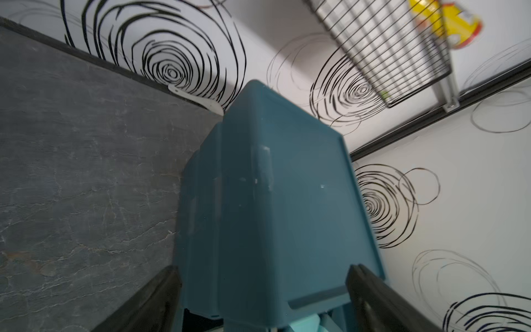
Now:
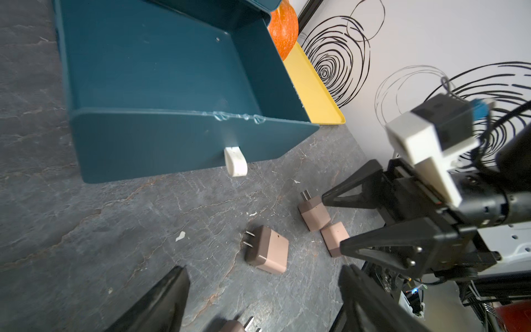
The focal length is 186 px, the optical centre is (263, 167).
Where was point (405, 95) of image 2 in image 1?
[448, 278]
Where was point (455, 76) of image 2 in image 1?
[507, 293]
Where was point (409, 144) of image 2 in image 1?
out of view
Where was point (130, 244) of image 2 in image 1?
out of view
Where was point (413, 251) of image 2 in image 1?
out of view
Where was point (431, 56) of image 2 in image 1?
[482, 257]
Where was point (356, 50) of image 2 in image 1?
[404, 207]
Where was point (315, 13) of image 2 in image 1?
[372, 153]
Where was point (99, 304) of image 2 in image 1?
out of view
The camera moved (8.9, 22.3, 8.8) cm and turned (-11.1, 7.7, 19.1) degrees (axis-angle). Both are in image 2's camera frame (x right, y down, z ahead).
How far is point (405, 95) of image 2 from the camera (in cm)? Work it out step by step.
Match in image 1: (448, 278)
Lens distortion: small, but non-square pixels can throw off triangulation
Depth ~ 58.4 cm
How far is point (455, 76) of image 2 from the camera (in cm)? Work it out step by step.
Match in image 1: (507, 293)
Lens distortion: small, but non-square pixels can throw off triangulation
Depth ~ 50.7 cm
